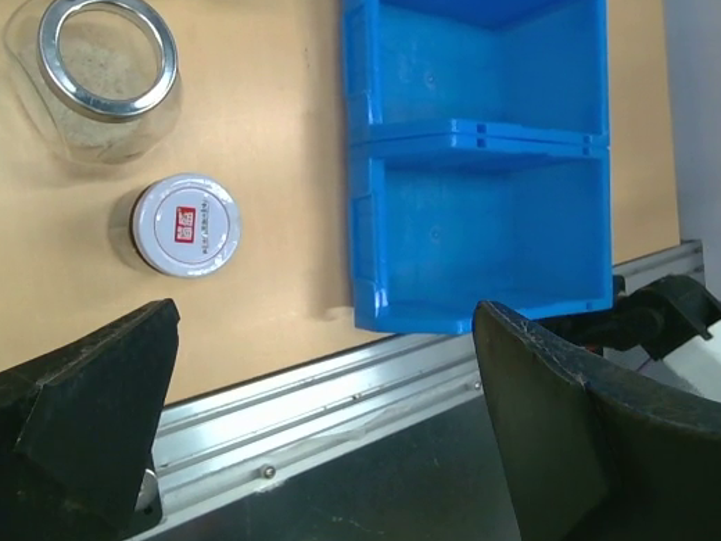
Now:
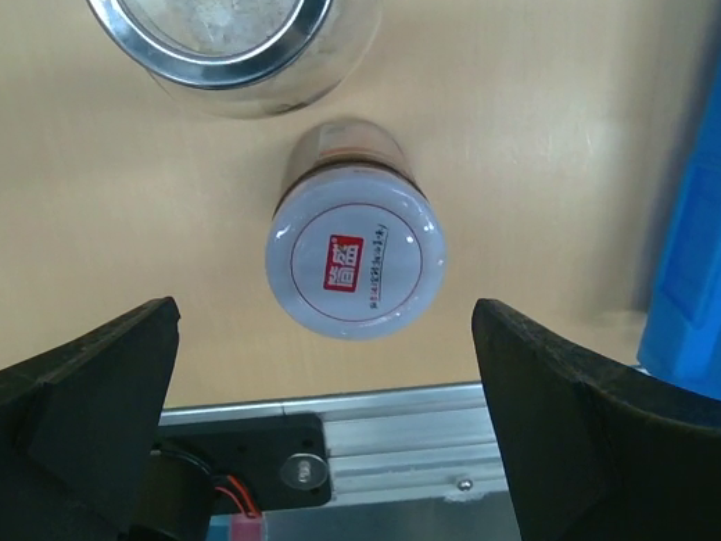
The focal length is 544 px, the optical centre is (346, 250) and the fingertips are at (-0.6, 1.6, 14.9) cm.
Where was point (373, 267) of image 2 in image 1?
[202, 226]
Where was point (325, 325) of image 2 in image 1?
[178, 268]
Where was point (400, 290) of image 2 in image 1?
[218, 240]
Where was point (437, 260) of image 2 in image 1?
[237, 221]
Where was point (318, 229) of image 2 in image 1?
[168, 204]
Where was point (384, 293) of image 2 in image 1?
[210, 242]
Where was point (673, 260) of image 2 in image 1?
[356, 255]
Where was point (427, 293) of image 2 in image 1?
[234, 241]
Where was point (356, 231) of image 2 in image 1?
[191, 203]
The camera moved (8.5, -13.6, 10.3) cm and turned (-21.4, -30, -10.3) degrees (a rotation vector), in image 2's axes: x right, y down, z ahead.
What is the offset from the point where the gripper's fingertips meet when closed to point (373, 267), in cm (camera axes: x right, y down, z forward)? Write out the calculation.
In image 1: (202, 226)
Lens distortion: small
Corrected for the turn = (202, 226) rotated by (21.4, 30, 10.3) degrees = (524, 3)
Parallax in y = 3 - 267 = -264 px
Pixels from centre = 3 - 250 = -247 px
Depth = (focal length * move down - pixels from centre * move ahead) / parallax = (544 * (-13.6) - (-247) * 10.3) / (-264) = (-7398.4 - (-2544.1)) / (-264) = -4854.3 / (-264) = 18.4 cm
Right of the camera = (x - centre x) * depth / focal length = (373 - 346) * 18.4 / 544 = 0.9 cm
Down from the camera = (y - centre y) * depth / focal length = (267 - 250) * 18.4 / 544 = 0.6 cm
From the fingertips = (right, down, depth) - fingertips = (0.9, 0.6, 18.4) - (-0.6, 1.6, 14.9) = (1.5, -1.0, 3.5) cm
Between the fingers? no
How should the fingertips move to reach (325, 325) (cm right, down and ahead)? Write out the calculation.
In image 1: (178, 268)
Lens distortion: small
Corrected for the turn = (178, 268) rotated by (21.4, 30, 10.3) degrees = (490, 50)
Parallax in y = 50 - 325 = -275 px
Pixels from centre = 50 - 250 = -200 px
Depth = (focal length * move down - pixels from centre * move ahead) / parallax = (544 * (-13.6) - (-200) * 10.3) / (-275) = (-7398.4 - (-2060)) / (-275) = -5338.4 / (-275) = 19.4 cm
Right of the camera = (x - centre x) * depth / focal length = (325 - 346) * 19.4 / 544 = -0.7 cm
Down from the camera = (y - centre y) * depth / focal length = (325 - 250) * 19.4 / 544 = 2.7 cm
From the fingertips = (right, down, depth) - fingertips = (-0.7, 2.7, 19.4) - (-0.6, 1.6, 14.9) = (-0.1, 1.1, 4.5) cm
Between the fingers? no
